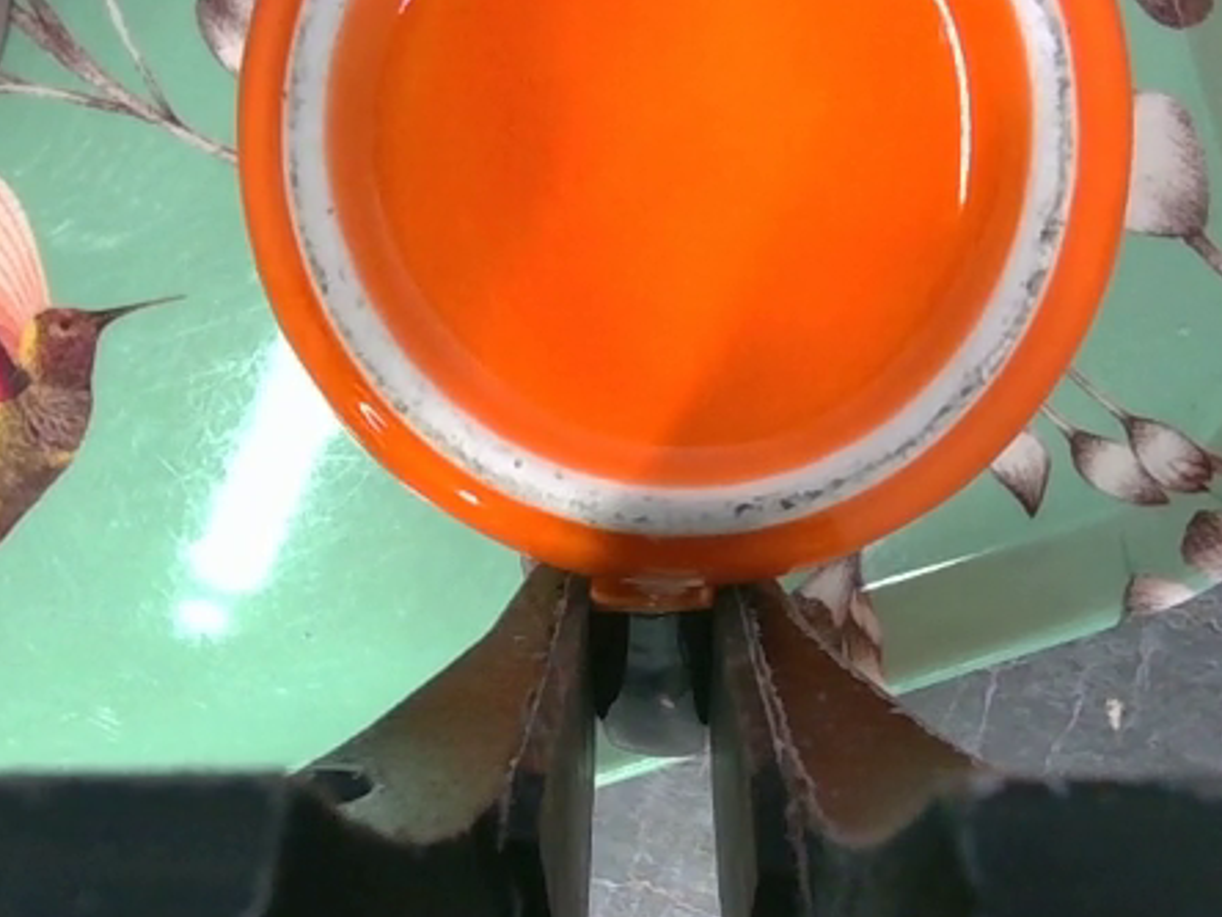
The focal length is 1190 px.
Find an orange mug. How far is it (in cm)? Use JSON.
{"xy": [686, 86], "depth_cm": 10.6}
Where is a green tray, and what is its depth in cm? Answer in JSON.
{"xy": [224, 590], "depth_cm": 20.4}
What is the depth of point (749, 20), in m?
0.10
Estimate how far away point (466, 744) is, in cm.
8.3
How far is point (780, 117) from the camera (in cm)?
10.5
